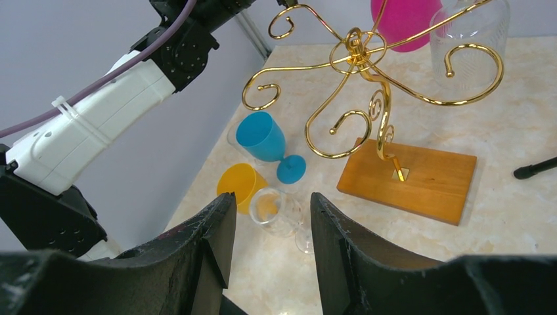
- Could you check which is nearer to the camera, point (285, 47) or point (144, 22)? Tell me briefly.
- Point (144, 22) is nearer.
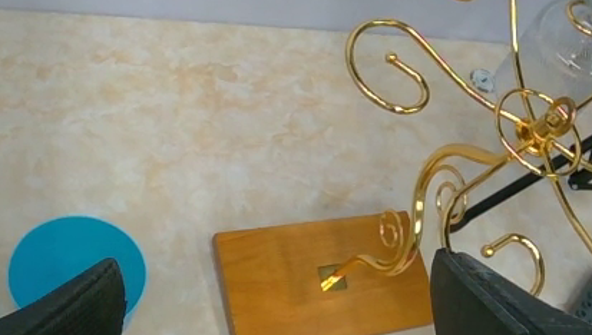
- Could you check which is nearer to the camera, point (271, 133) or point (483, 126)? Tell me briefly.
- Point (271, 133) is nearer.
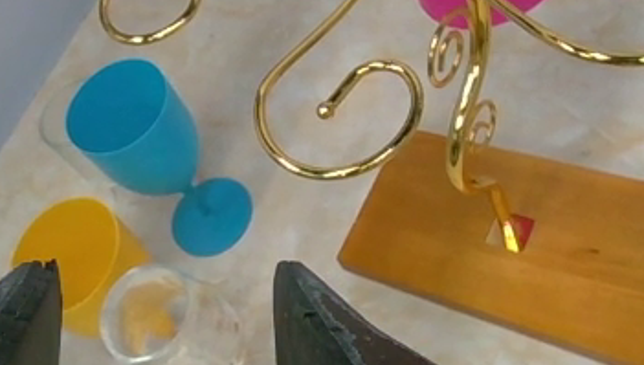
- Could you check which is nearer to the camera, point (101, 165) or point (61, 83)? Tell me briefly.
- Point (101, 165) is nearer.
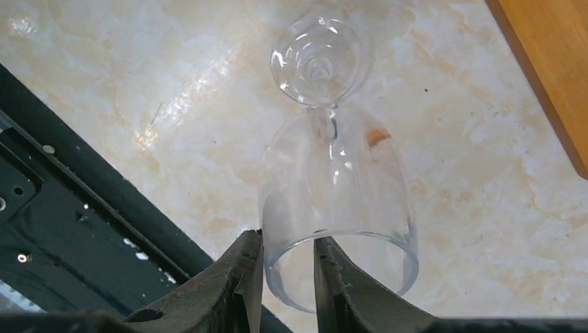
- Could you check which is nearer to the camera, point (467, 44) or point (411, 199)? Tell me briefly.
- Point (467, 44) is nearer.
